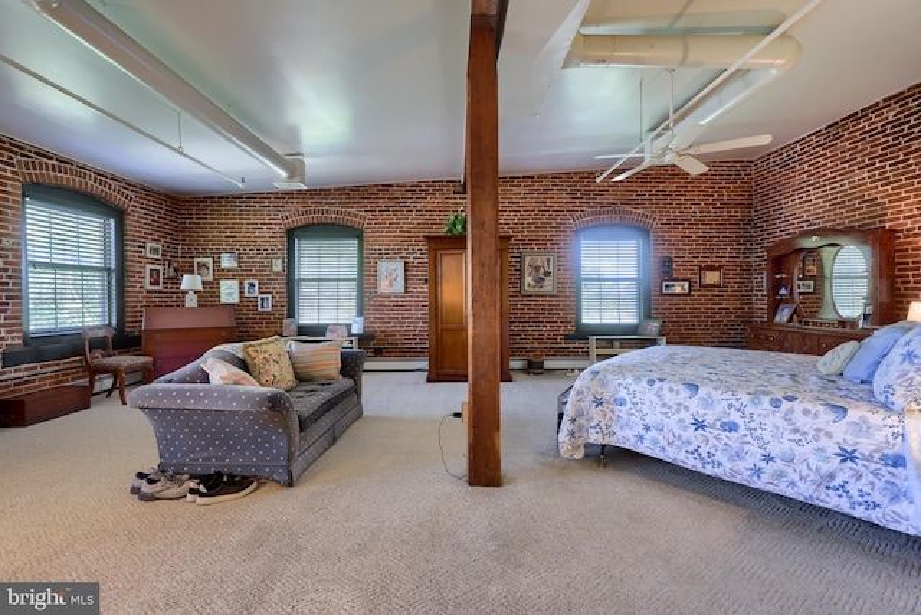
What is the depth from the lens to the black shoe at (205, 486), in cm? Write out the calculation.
Edge pixels: (188, 487), (224, 482)
Physical span parallel to the image plane ~ 22.4 cm
Span in the image = sqrt((224 - 188)**2 + (487 - 482)**2) = 36 px
Focal length ~ 400 px
Distance = focal length * physical span / span in the image = 400 * 22.4 / 36 = 248.9 cm
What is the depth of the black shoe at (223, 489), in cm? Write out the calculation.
Edge pixels: (196, 494), (258, 483)
Physical span parallel to the image plane ~ 38.4 cm
Span in the image = sqrt((258 - 196)**2 + (494 - 483)**2) = 63 px
Distance = focal length * physical span / span in the image = 400 * 38.4 / 63 = 243.8 cm
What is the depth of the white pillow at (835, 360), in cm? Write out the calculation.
Edge pixels: (851, 340), (827, 376)
Physical span parallel to the image plane ~ 26.3 cm
Span in the image = sqrt((851 - 827)**2 + (376 - 340)**2) = 43 px
Distance = focal length * physical span / span in the image = 400 * 26.3 / 43 = 244.7 cm
